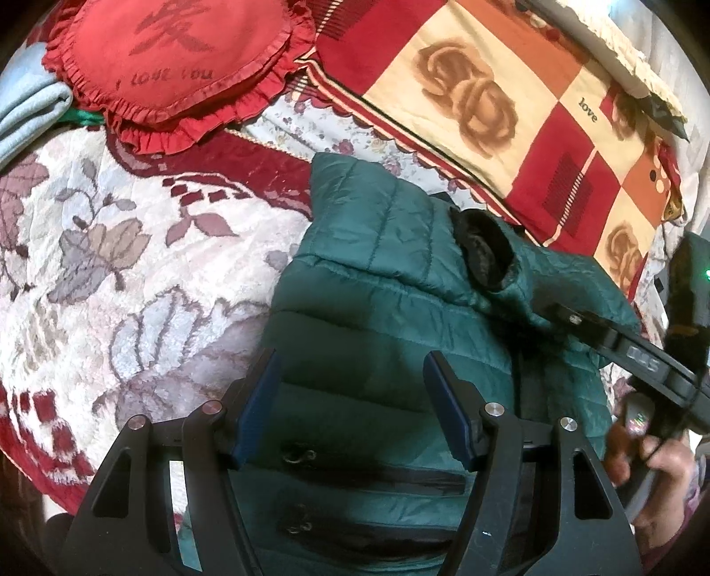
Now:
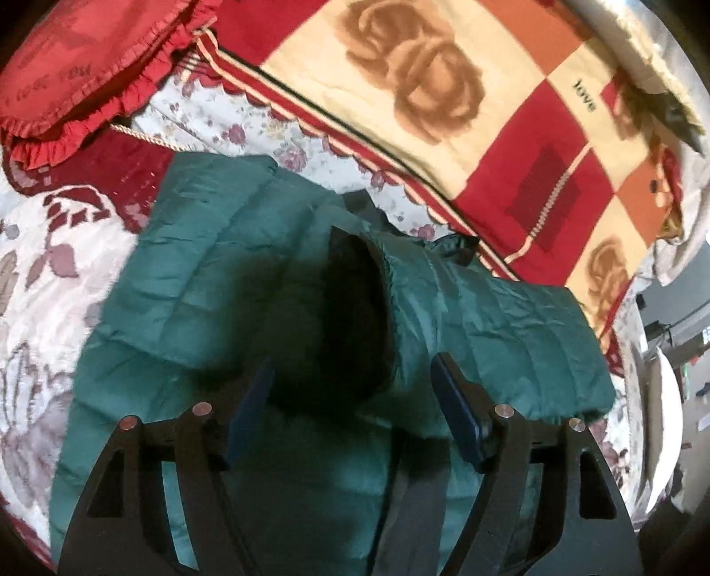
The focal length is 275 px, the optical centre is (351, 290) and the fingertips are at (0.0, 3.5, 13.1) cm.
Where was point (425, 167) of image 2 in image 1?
[484, 175]
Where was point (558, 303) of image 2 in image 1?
[589, 262]
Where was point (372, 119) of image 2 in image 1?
[446, 140]
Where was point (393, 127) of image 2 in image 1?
[461, 146]
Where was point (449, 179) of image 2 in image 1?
[501, 183]
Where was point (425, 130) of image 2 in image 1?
[482, 148]
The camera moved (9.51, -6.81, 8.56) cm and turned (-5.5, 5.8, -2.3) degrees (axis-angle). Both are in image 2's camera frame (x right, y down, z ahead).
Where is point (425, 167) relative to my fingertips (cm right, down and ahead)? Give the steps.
In image 1: (484, 175)
Lens distortion: too large to triangulate
Depth by eye ≈ 27.8 cm
Right of the camera ≈ 8.3 cm
Down from the camera ≈ -13.8 cm
Offset = (right, down, depth) − fingertips = (8.3, -13.8, 27.8) − (0.0, 3.5, 13.1) = (8.3, -17.3, 14.7) cm
Would the fingertips close on that exact spot? no
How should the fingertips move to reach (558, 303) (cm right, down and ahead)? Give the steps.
In image 1: (589, 262)
Lens distortion: too large to triangulate
Depth by eye ≈ 22.7 cm
Right of the camera ≈ 21.7 cm
Down from the camera ≈ 1.4 cm
Offset = (right, down, depth) − fingertips = (21.7, 1.4, 22.7) − (0.0, 3.5, 13.1) = (21.7, -2.1, 9.6) cm
Would the fingertips close on that exact spot? no
